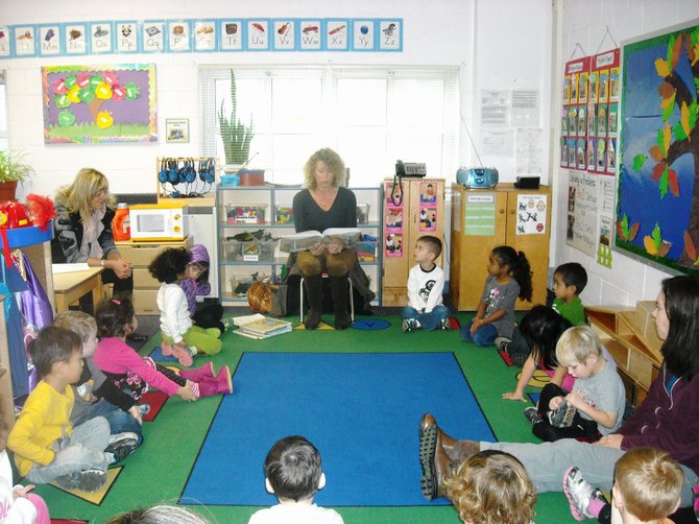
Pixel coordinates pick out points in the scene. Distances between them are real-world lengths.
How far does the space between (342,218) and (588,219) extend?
81.1 inches

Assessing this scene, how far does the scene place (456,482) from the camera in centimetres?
206

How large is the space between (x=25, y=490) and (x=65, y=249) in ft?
10.5

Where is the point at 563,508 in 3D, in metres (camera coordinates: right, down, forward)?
(0.93, 1.07, 3.03)

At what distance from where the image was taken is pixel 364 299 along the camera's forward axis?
20.2 ft

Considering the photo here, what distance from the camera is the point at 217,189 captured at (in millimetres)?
6406

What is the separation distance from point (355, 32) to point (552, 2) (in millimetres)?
1836

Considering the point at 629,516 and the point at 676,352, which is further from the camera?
the point at 676,352

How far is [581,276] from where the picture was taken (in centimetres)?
472

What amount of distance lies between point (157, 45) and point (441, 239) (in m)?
3.24

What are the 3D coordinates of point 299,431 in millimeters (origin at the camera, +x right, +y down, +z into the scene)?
(-268, 918, 3777)

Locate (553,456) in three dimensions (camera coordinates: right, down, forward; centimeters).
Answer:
(90, 86, 307)

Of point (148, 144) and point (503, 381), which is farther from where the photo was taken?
point (148, 144)

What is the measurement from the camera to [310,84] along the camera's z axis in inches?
266

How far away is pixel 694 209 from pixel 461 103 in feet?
10.5

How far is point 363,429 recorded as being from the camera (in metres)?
3.80

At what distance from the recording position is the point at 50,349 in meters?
3.03

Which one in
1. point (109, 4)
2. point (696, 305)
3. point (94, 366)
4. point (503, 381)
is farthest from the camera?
point (109, 4)

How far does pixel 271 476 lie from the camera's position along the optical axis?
7.13ft

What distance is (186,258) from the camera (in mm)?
4898

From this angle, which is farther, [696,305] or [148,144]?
[148,144]

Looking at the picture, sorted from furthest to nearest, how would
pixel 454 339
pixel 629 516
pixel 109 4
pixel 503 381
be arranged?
1. pixel 109 4
2. pixel 454 339
3. pixel 503 381
4. pixel 629 516

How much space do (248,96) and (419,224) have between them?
2.10m
